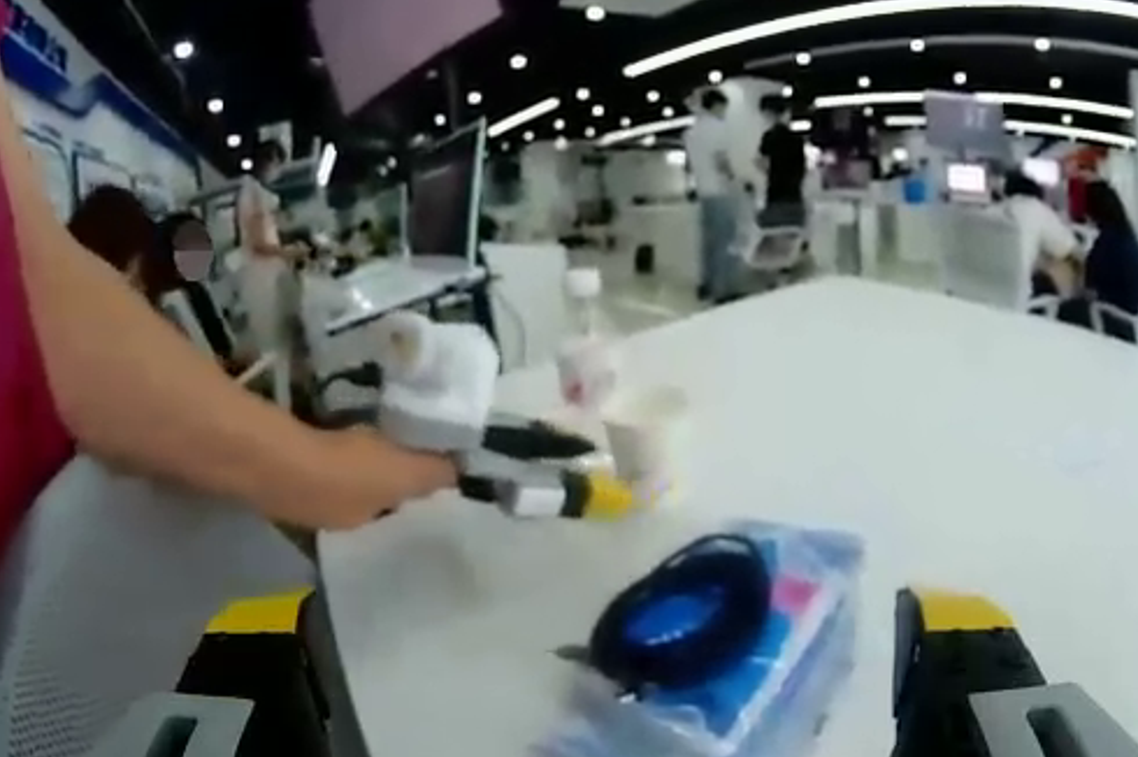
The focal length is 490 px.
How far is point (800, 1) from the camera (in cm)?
306.3
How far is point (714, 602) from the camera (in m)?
0.240
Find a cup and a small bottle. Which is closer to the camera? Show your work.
Cup: at (644, 421), depth ~ 36.2 cm
Small bottle: at (586, 356), depth ~ 41.3 cm
Comparison: 36.2 < 41.3
Closer to the camera: cup
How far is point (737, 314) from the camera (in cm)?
89.2
